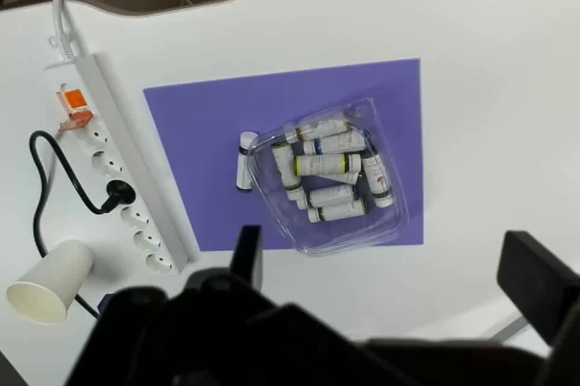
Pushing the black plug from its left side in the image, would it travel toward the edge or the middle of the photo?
the middle
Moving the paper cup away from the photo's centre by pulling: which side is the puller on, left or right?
left
